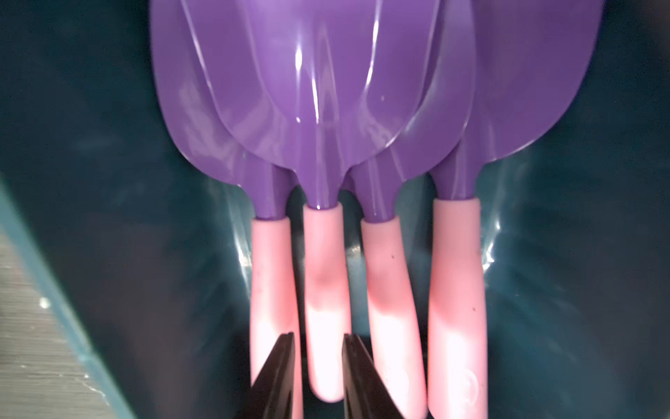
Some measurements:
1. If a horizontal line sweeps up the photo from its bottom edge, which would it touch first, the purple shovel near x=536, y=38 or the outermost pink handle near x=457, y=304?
The outermost pink handle.
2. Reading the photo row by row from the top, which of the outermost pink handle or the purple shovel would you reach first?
The purple shovel.
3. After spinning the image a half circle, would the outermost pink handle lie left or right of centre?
Left.
